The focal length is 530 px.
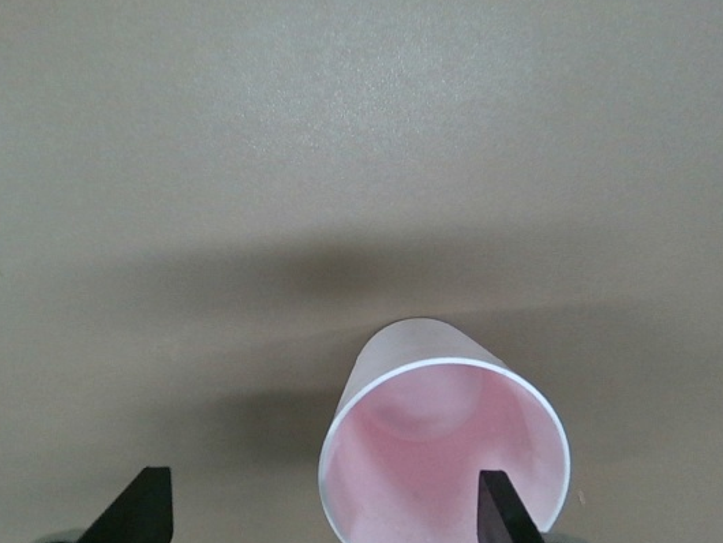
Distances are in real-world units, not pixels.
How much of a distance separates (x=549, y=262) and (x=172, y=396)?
17.6cm

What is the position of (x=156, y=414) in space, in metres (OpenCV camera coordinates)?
(-0.093, 0.065, 0.237)

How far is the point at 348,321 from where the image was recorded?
0.231 meters

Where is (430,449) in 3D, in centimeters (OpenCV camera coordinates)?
(3.0, 7.7, 22.7)

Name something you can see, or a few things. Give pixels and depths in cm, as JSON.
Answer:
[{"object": "cup", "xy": [445, 475], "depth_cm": 20.9}]

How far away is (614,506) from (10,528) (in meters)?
0.288

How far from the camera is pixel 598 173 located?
0.221 metres

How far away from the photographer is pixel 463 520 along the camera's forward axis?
0.609 feet

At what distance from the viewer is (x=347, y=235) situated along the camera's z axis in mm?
224

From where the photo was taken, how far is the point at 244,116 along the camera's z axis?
21.5 centimetres

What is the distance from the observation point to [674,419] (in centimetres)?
24.1

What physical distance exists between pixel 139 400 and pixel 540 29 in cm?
23.2

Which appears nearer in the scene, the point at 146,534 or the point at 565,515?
the point at 146,534

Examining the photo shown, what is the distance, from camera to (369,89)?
0.214 meters

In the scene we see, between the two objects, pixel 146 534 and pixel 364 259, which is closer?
pixel 146 534

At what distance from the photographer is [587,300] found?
0.757 feet

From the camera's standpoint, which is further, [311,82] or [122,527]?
[311,82]

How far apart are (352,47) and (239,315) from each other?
121 millimetres
